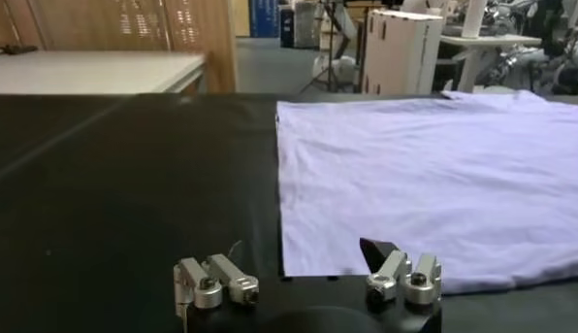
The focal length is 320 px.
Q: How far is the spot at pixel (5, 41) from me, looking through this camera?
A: 1.28 meters.
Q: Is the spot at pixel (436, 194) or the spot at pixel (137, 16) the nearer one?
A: The spot at pixel (436, 194).
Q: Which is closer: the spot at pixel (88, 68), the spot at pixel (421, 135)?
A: The spot at pixel (421, 135).
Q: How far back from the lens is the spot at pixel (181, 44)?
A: 1.27 meters.
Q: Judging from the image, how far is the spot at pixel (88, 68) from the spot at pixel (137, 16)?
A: 0.51 meters.
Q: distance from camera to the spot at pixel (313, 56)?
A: 5.26 meters.
